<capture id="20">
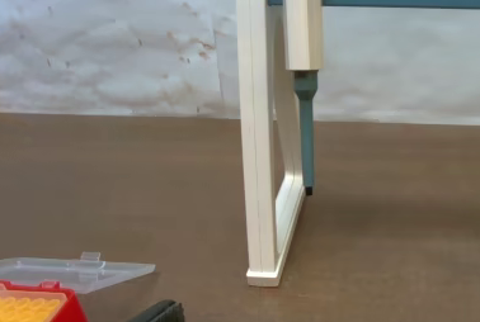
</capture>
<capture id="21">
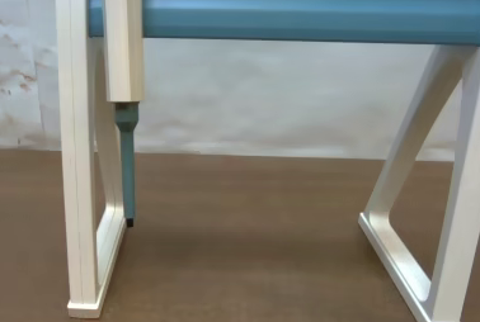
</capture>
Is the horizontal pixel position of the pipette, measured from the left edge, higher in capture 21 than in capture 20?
No.
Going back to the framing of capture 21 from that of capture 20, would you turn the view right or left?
Right.
